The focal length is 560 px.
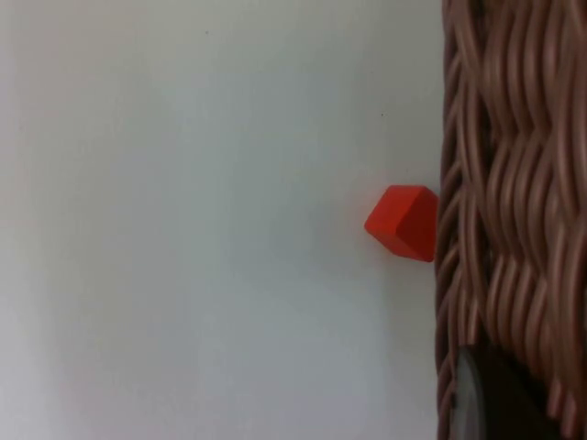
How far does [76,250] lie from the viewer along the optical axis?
0.834ft

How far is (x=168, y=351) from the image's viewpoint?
0.274 metres

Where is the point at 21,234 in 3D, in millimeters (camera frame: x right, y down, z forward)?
(-119, 2, 245)

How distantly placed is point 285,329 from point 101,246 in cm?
10.4

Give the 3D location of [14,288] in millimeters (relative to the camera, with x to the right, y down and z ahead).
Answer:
(-122, 25, 245)

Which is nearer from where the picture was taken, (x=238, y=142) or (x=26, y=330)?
(x=26, y=330)

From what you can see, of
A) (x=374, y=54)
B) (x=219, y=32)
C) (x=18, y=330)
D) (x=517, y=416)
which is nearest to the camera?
(x=517, y=416)

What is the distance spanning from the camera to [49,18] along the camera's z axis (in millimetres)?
244

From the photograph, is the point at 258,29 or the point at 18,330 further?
the point at 258,29

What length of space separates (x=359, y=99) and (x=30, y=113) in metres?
0.165

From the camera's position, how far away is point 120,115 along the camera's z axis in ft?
0.850

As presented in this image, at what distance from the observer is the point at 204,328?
281mm

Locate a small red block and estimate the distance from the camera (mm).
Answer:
(404, 223), 295 mm

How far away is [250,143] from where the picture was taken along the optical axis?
0.937 ft

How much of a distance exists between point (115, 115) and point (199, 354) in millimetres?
121

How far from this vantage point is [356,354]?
1.045 ft

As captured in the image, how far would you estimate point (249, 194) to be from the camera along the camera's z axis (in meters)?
0.287

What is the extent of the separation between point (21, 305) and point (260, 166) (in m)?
0.127
